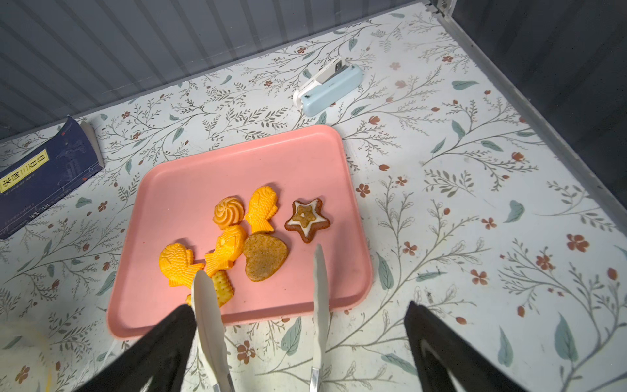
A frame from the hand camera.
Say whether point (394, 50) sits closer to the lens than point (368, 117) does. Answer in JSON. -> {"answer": false}
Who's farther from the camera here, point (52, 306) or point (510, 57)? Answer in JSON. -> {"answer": "point (510, 57)"}
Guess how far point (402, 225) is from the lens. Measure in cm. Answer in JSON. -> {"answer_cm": 24.1}
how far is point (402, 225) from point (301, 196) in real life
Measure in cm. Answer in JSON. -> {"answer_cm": 12.0}
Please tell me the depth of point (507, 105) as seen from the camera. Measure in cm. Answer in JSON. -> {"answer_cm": 28.0}
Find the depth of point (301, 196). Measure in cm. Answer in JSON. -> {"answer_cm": 27.6}
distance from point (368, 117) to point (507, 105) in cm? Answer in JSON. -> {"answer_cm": 17.1}
